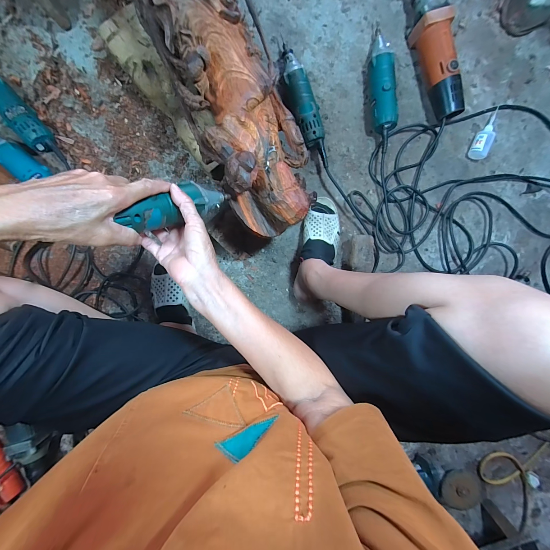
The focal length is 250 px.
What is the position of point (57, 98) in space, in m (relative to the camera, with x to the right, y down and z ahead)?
(-0.472, -0.382, 0.546)

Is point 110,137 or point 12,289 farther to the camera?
point 110,137

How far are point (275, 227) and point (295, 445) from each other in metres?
0.360

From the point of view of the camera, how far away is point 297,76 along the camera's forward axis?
52.0 centimetres

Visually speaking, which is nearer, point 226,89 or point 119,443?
point 119,443

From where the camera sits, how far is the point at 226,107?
39.7 cm

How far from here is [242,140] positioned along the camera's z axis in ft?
1.320

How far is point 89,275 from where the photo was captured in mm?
581

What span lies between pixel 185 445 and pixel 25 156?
653 mm

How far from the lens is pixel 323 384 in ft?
1.012

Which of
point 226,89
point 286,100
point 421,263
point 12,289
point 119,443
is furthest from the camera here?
point 421,263

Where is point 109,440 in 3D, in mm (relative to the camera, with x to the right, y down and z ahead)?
(-147, 147, 223)

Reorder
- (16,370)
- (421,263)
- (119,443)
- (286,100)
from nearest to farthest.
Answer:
(119,443) → (16,370) → (286,100) → (421,263)

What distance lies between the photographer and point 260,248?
1.963 ft

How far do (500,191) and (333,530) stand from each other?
782 millimetres

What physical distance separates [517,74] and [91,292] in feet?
3.661

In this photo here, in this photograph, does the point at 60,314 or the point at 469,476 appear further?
the point at 469,476

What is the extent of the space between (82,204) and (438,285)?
1.172 ft

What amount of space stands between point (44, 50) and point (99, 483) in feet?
2.685

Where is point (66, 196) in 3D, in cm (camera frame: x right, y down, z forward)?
(-19.2, -7.2, 23.2)

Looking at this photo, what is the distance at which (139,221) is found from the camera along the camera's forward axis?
30.3 centimetres

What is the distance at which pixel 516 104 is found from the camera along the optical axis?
58.8 cm

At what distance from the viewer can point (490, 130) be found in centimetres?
56.6
